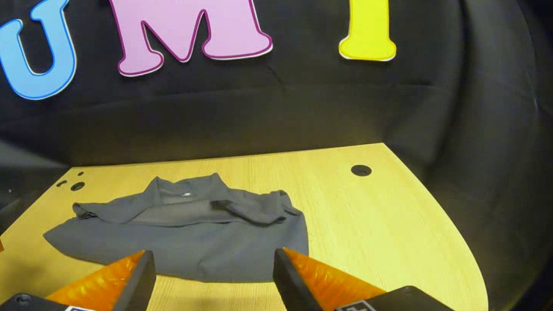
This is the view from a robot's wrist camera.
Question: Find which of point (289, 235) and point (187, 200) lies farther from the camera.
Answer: point (187, 200)

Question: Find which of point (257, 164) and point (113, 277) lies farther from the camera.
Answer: point (257, 164)

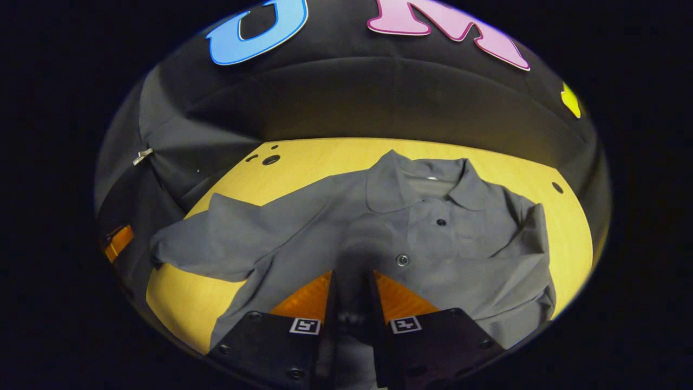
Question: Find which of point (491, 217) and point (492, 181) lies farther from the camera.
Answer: point (492, 181)

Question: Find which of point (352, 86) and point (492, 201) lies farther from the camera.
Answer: point (352, 86)

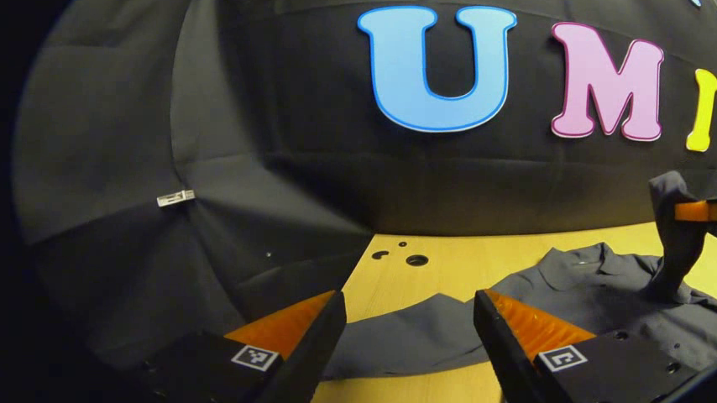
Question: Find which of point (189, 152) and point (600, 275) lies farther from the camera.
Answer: point (189, 152)

